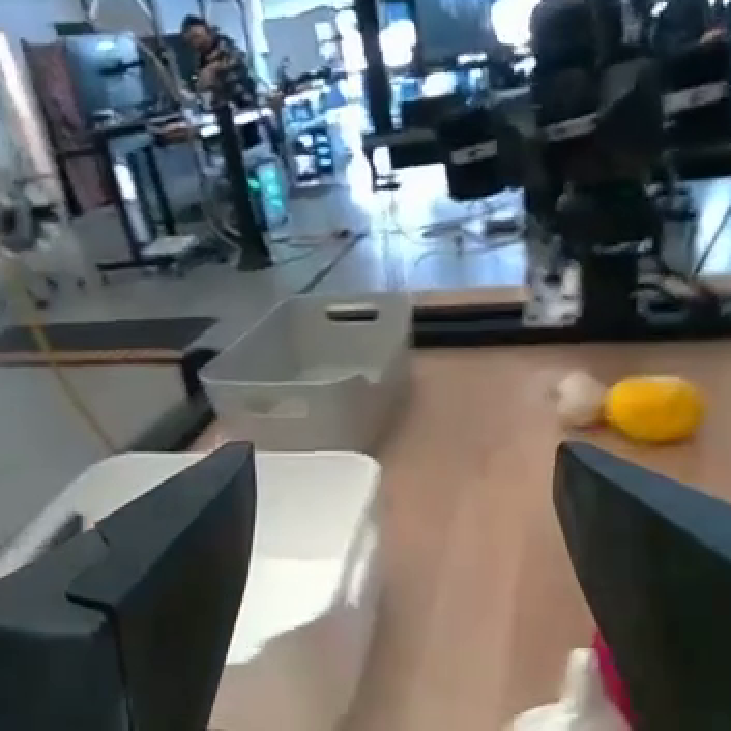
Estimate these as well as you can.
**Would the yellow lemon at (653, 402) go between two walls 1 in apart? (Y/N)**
N

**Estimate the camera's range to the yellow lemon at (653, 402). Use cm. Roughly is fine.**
Roughly 48 cm from the viewpoint.

